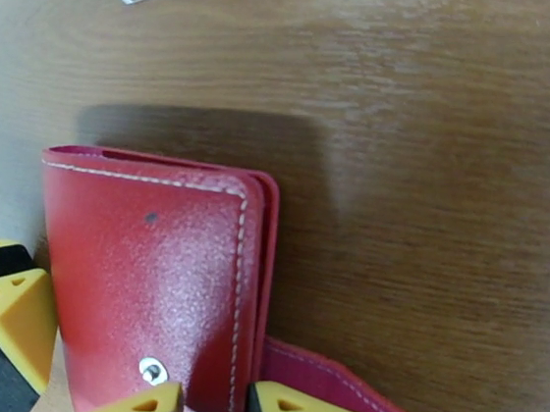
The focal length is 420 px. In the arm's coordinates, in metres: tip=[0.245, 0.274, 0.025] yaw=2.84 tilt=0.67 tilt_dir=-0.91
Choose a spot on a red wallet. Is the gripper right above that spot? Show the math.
Red wallet: pixel (162, 243)
Where the gripper would land: (241, 386)
Offset right in the image ~ -0.016 m
Offset up in the image ~ 0.035 m
Image right, in the arm's axes = (cos(yaw), sin(yaw)) = (cos(2.84), sin(2.84)) = (-0.955, 0.297)
Image up, in the arm's axes = (-sin(yaw), cos(yaw)) = (-0.297, -0.955)
Move = offset right * image right + offset up * image up = -0.016 * (-0.955, 0.297) + 0.035 * (-0.297, -0.955) = (0.005, -0.038) m
Target = tip + move = (0.245, 0.274) + (0.005, -0.038) = (0.250, 0.236) m
Length of the move = sqrt(0.005**2 + (-0.038)**2) = 0.038 m
Lined up (within 0.02 m)? 0.038 >= 0.02, so no
